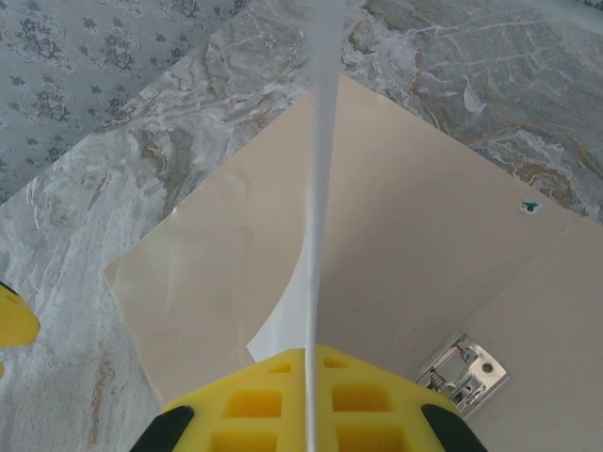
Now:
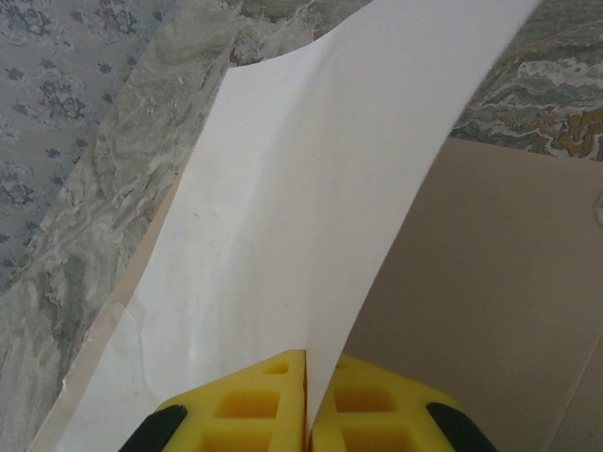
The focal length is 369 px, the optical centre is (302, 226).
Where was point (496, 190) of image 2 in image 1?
[484, 183]
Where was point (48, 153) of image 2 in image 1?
[157, 37]
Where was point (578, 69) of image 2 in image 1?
[540, 143]
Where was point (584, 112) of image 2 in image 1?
[534, 163]
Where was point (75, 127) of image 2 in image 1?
[185, 24]
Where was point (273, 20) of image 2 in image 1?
[389, 27]
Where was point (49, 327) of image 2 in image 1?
[154, 171]
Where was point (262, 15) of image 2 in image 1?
[381, 19]
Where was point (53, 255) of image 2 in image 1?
[156, 121]
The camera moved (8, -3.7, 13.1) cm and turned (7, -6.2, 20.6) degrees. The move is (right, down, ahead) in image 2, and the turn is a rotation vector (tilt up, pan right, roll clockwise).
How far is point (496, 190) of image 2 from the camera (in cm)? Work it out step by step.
Match in image 1: (484, 183)
Lens distortion: small
Without the rotation = (484, 183) rotated by (-7, 6.2, -20.6) degrees = (511, 155)
Shift in y = 155 - 190 = -35 px
Pixels from centre = 155 - 226 = -71 px
Depth = (focal length · move down - pixels from centre · move ahead) / shift = (369 · (-3.7) - (-71) · 13.1) / (-35) = (-1365.3 - (-930.1)) / (-35) = -435.2 / (-35) = 12.4 cm
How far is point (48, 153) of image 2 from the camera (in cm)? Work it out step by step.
Match in image 1: (157, 37)
Lens distortion: small
Without the rotation = (157, 37) rotated by (-7, 6.2, -20.6) degrees = (162, 146)
Shift in x = 162 - 48 = 114 px
Pixels from centre = 162 - 302 = -140 px
Depth = (focal length · move right - pixels from centre · move ahead) / shift = (369 · 8 - (-140) · 13.1) / 114 = (2952 - (-1834)) / 114 = 4786 / 114 = 42.0 cm
